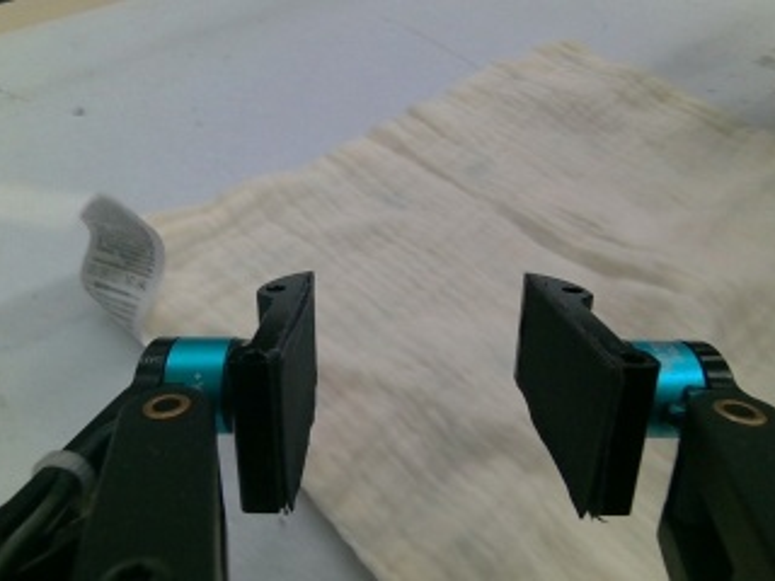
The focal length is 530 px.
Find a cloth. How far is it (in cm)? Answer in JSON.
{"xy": [570, 175], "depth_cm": 25.2}
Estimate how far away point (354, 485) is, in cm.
15.6
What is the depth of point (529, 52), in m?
0.323
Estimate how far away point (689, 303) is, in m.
0.208
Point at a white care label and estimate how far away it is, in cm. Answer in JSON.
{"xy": [124, 262], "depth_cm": 17.6}
